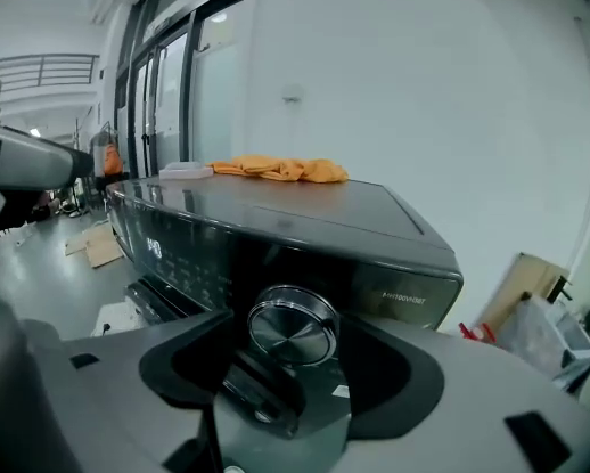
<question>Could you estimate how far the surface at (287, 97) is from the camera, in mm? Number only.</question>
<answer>731</answer>
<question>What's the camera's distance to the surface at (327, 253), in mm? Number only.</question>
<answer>105</answer>
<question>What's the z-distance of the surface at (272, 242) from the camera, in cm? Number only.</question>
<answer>11.3</answer>
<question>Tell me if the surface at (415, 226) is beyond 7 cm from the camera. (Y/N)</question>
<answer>Y</answer>
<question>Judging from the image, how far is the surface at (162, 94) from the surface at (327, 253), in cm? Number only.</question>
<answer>266.0</answer>
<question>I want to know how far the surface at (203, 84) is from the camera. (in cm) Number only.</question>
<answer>116.6</answer>
